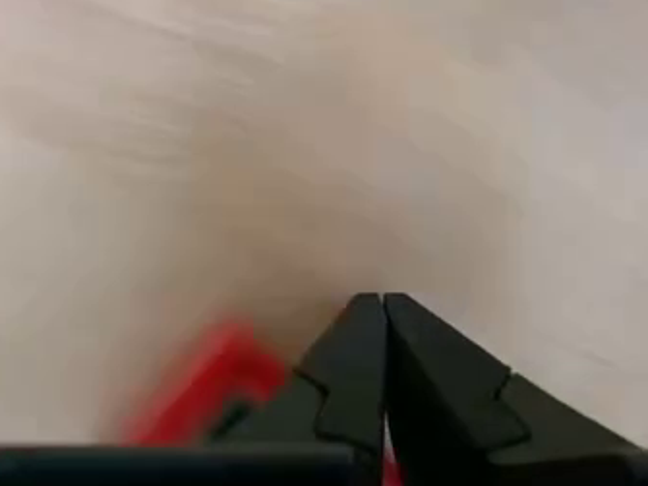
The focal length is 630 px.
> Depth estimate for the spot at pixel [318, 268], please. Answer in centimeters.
11.6 cm
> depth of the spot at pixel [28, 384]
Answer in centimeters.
10.8 cm
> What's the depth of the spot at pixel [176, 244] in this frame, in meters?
0.110 m
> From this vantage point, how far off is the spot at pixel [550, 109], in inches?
4.7 in
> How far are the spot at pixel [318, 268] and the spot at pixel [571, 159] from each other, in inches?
2.1 in
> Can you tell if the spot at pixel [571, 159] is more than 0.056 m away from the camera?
yes
